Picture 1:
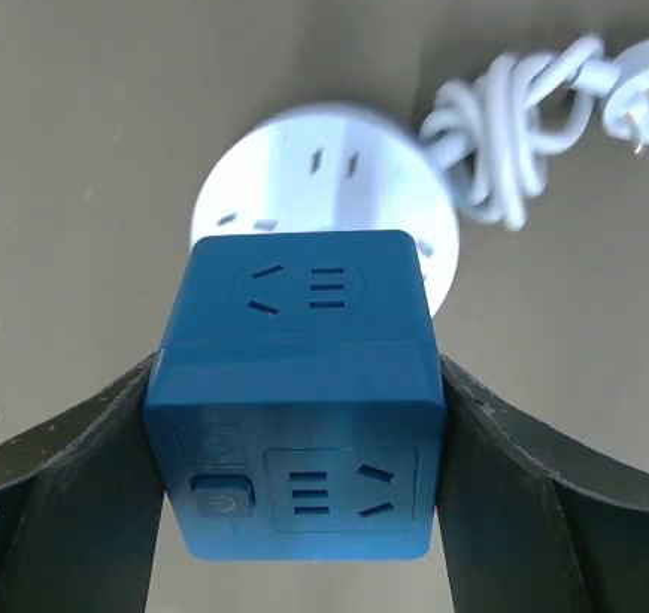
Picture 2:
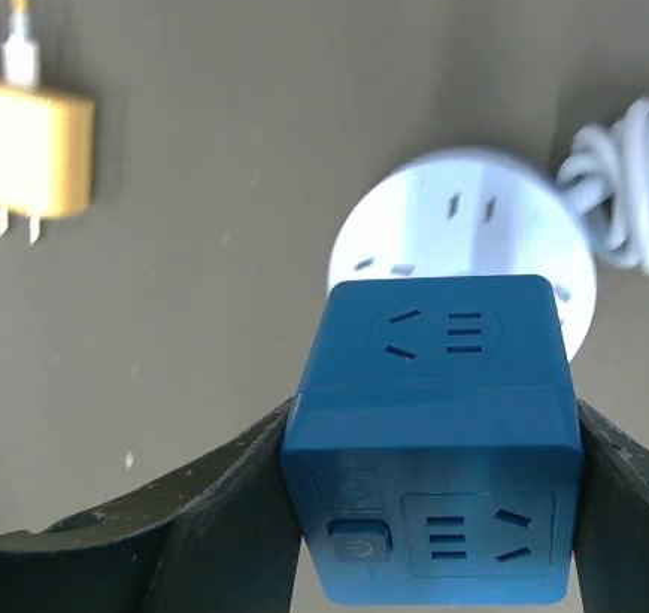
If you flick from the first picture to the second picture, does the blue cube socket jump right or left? right
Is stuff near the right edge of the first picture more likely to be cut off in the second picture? yes
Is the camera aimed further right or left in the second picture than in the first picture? left
